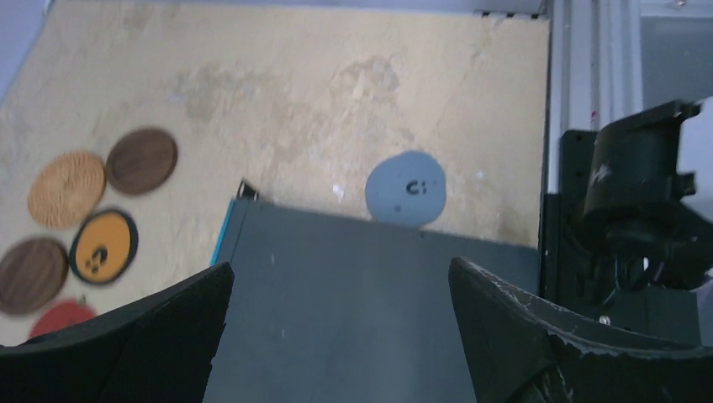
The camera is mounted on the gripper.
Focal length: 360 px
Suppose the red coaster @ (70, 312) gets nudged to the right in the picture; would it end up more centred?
yes
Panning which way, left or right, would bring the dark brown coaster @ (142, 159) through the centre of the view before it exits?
left
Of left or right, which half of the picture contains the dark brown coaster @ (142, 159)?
left
